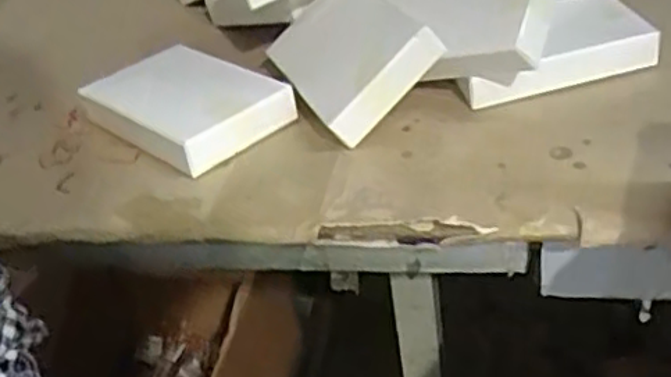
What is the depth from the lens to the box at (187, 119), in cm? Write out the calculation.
Edge pixels: (78, 89), (297, 116)
Real size across the view ≈ 12.5 cm
Size in the image = √((297 - 78)² + (116 - 89)²) = 221 px
Focal length ≈ 780 px
Depth = focal length · real size / size in the image = 780 · 12.5 / 221 = 44.1 cm
